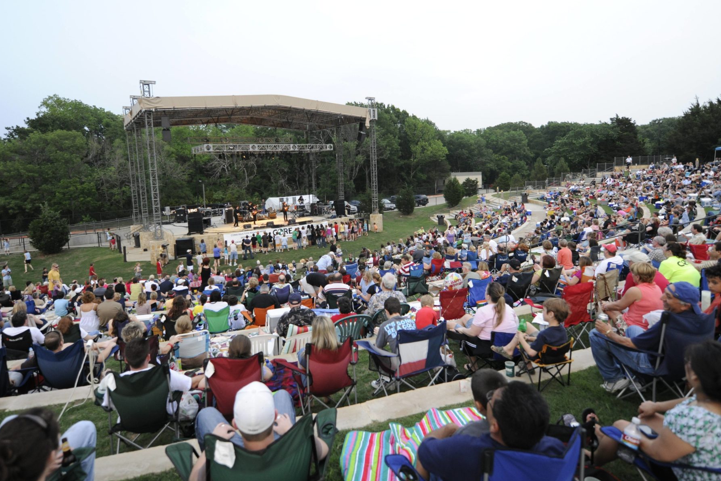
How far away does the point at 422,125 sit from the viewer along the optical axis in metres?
49.5

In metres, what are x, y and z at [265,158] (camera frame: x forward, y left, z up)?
(36.34, 8.20, 7.09)

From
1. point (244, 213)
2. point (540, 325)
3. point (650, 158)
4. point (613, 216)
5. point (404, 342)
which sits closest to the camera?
point (404, 342)

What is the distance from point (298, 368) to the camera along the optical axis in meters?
4.14

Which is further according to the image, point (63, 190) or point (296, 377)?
point (63, 190)

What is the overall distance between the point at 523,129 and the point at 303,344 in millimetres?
82605

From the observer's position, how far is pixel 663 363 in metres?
3.56

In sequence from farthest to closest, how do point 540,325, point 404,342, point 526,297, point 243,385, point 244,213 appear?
point 244,213
point 526,297
point 540,325
point 404,342
point 243,385

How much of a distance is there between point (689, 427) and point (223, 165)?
36221 mm

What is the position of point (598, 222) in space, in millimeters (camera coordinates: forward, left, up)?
(18463, -9986, 803)

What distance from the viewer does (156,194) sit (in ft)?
67.7

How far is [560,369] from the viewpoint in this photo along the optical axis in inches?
167

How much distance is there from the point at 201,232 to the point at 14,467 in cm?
2126

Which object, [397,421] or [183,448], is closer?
[183,448]

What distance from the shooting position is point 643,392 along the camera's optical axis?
4.05 metres

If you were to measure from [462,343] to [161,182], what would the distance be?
33831mm

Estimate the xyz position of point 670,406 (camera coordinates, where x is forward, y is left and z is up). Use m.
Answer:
(2.76, -1.89, -1.00)

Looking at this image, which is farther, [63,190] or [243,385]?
[63,190]

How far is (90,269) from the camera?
17.0 m

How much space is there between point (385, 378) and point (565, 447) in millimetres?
2770

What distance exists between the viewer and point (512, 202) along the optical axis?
35.9m

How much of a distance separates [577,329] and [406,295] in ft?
11.6

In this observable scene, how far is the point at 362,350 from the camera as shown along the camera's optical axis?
20.5ft
